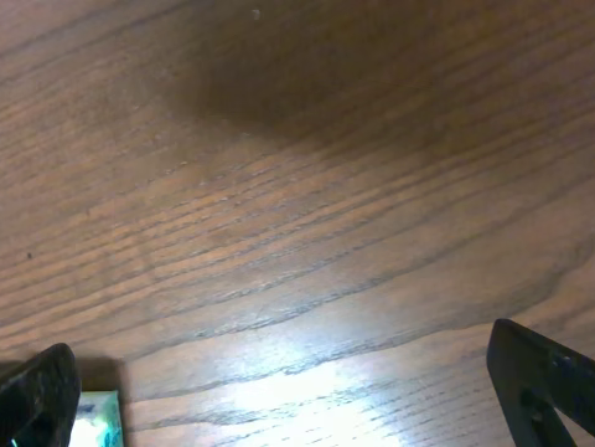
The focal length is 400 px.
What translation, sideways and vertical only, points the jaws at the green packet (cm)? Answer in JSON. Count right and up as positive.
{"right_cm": -7.8, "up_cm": -8.7}
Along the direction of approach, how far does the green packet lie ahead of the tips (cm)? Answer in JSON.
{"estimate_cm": 5.2}
